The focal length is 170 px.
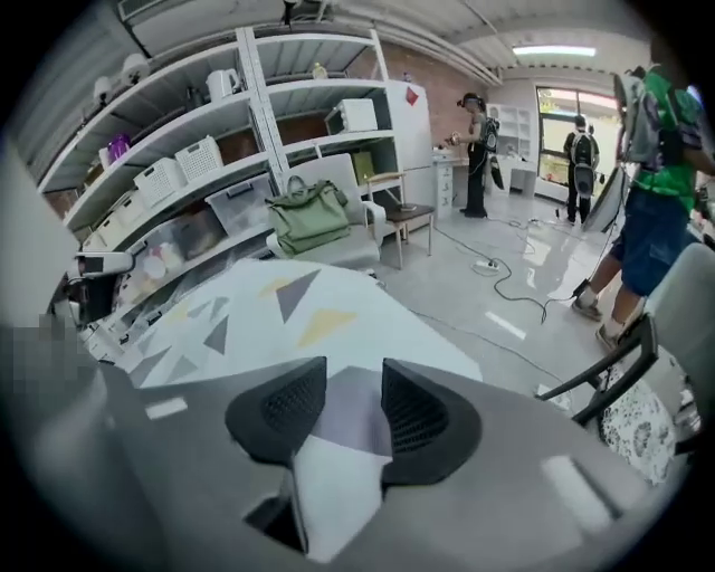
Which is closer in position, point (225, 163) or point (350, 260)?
point (350, 260)

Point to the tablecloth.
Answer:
(280,307)

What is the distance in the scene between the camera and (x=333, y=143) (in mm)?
1021

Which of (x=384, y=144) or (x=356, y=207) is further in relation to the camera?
(x=384, y=144)

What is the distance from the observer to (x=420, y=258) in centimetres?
138.7

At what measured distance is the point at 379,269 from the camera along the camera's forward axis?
54.13 inches

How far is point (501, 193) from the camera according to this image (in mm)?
2481

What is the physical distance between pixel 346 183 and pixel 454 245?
3.749 feet

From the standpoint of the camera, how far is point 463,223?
1.78 meters

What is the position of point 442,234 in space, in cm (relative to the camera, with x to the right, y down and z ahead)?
(93.7, -49.7, 166.4)

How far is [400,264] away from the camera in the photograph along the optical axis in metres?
1.31

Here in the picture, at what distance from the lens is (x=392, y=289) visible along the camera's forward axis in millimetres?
1161

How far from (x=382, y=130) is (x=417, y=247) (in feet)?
3.58

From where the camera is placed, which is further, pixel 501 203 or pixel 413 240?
pixel 501 203

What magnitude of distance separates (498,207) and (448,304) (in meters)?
2.39

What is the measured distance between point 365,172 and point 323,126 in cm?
68.6

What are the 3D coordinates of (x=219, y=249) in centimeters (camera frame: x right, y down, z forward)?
(-88.9, -19.9, 91.7)

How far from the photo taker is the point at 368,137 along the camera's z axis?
1054mm
